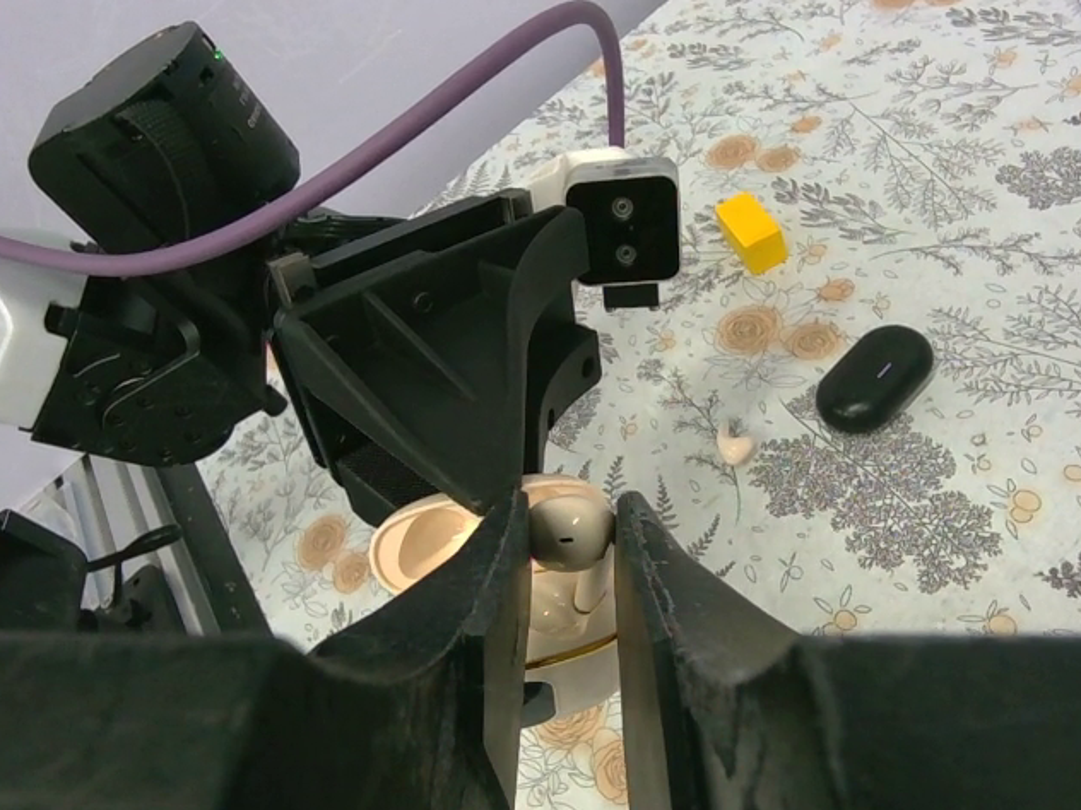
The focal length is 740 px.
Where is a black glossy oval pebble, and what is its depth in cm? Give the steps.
Location: (880, 376)
Edge pixels: (829, 425), (921, 334)
Size in pixels = √((921 - 829)² + (425 - 334)²) = 129 px
True size ≈ 6.5 cm
Depth = focal length × true size / size in pixels = 740 × 6.5 / 129 = 37.3 cm
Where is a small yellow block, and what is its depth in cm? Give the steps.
Location: (748, 226)
Edge pixels: (729, 199), (774, 266)
Size in pixels = √((774 - 729)² + (266 - 199)²) = 81 px
True size ≈ 5.3 cm
Depth = focal length × true size / size in pixels = 740 × 5.3 / 81 = 48.4 cm
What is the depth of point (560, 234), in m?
0.226
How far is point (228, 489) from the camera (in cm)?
55.7
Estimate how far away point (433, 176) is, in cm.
72.5
